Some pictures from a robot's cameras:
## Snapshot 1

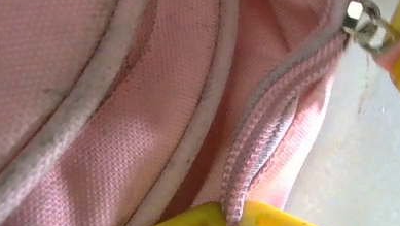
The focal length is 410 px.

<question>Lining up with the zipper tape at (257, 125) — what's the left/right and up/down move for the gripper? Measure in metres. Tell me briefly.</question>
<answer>0.005m right and 0.026m up, then it's aligned.</answer>
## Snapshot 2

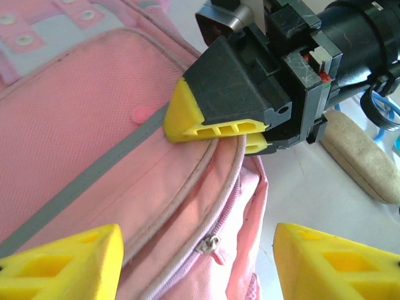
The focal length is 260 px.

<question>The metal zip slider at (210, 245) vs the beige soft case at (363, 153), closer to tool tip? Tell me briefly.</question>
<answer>That's the metal zip slider.</answer>
